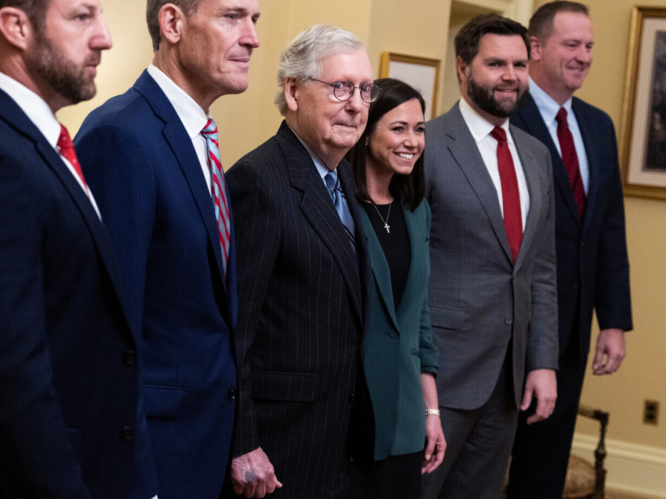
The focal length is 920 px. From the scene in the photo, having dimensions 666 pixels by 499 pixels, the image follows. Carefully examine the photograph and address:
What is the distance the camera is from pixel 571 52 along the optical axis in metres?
3.06

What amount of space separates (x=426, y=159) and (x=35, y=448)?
161 cm

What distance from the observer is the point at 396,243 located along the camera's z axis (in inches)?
85.3

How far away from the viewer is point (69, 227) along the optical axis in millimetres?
1137

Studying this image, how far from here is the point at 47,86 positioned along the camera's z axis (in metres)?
1.17

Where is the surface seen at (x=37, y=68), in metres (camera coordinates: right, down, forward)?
(-0.37, -0.23, 1.15)

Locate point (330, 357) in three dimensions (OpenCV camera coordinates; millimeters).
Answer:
(-6, 215, 1838)

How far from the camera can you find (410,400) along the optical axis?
2.12 m

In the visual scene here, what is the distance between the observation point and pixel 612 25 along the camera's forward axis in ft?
15.5

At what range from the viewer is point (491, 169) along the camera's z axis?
2.57 m

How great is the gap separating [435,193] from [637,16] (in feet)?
8.88

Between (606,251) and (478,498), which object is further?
(606,251)

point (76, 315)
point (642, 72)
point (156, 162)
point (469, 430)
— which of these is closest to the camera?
point (76, 315)

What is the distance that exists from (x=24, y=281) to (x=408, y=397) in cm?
122

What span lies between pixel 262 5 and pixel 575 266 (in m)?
1.74

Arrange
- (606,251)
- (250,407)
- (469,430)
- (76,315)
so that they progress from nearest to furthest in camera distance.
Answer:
(76,315), (250,407), (469,430), (606,251)

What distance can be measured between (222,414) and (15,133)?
652 mm

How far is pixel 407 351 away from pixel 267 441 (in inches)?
17.9

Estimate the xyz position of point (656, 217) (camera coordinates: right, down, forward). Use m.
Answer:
(1.63, -0.16, 4.70)

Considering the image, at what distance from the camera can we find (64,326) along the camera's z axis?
3.84 feet

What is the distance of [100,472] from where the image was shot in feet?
4.08

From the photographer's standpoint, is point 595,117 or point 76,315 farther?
point 595,117

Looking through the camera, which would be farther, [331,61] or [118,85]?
[118,85]
